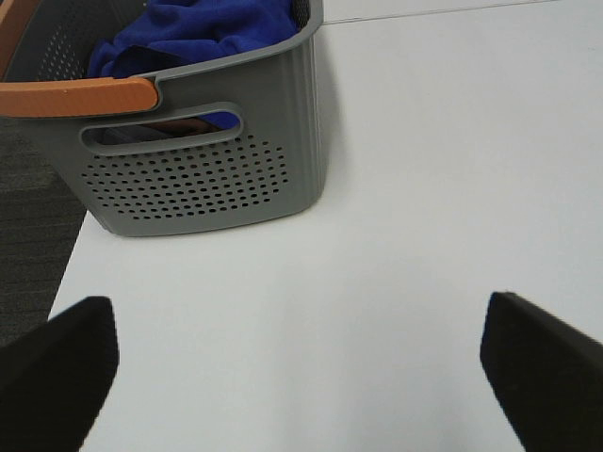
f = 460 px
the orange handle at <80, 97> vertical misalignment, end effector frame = 2.9 cm up.
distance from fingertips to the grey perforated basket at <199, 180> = 29.1 cm.
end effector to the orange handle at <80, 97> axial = 21.6 cm.
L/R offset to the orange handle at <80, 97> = 14.2 cm to the left.
